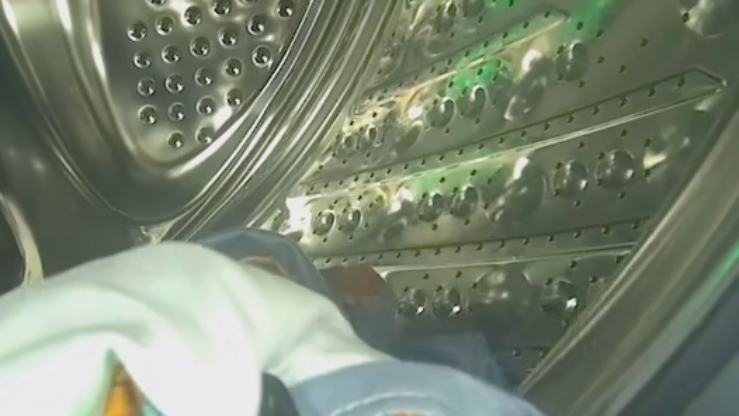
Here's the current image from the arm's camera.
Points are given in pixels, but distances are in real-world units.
The distance from the spot at (326,138) to the spot at (79,27) is 14 cm.
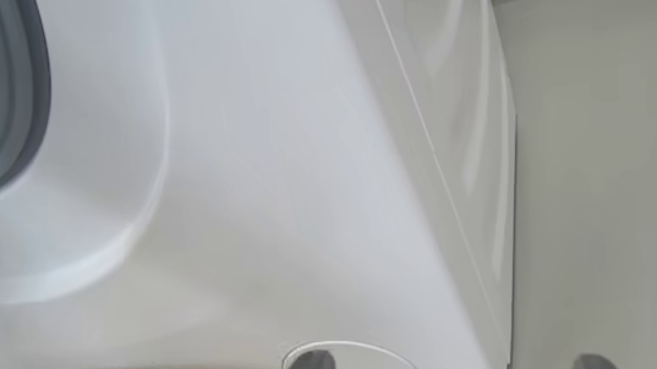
The distance from the spot at (228,337) to the spot at (171,183) is 15 cm.
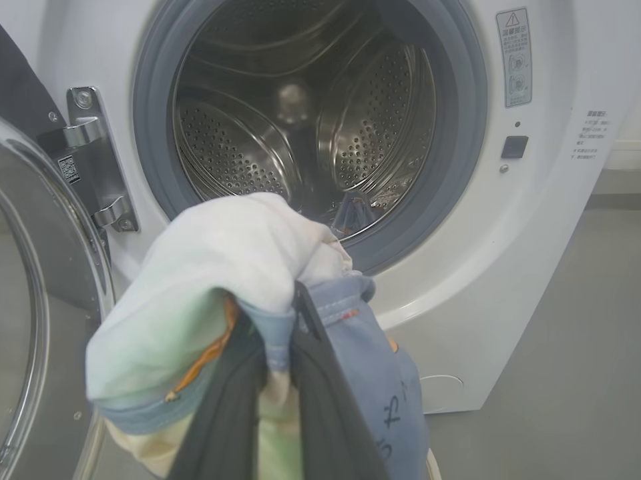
The distance from the spot at (567,195) to the spot at (589,116) is 8 cm.
